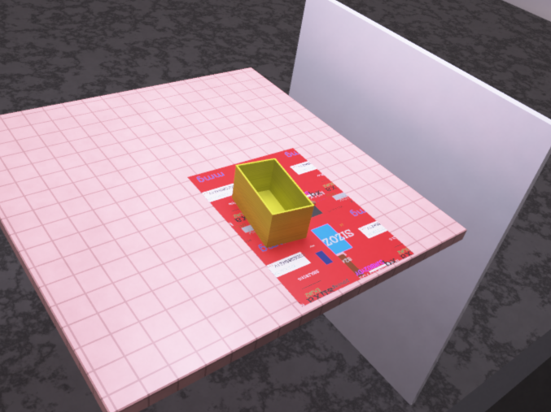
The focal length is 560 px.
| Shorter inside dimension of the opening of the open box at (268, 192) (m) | 0.078 |
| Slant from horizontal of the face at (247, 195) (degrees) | 90 |
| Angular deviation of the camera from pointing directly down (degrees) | 52 |
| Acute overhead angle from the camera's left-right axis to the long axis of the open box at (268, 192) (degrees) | 62 |
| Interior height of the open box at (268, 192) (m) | 0.075 |
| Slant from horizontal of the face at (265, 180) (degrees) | 90 |
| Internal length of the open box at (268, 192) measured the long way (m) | 0.144 |
